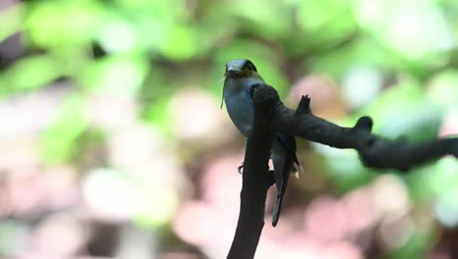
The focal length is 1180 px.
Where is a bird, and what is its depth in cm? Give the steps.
Position in the image: (245, 120)
Endpoints: (229, 61), (278, 220)
Size in pixels = √((278 − 229)² + (220 − 61)²) = 166 px
Physical size ≈ 15.5 cm
Depth = focal length × physical size ÷ size in pixels = 1180 × 15.5 ÷ 166 = 110.2 cm
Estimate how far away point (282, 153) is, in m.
1.107
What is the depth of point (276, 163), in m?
1.104
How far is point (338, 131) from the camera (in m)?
0.875
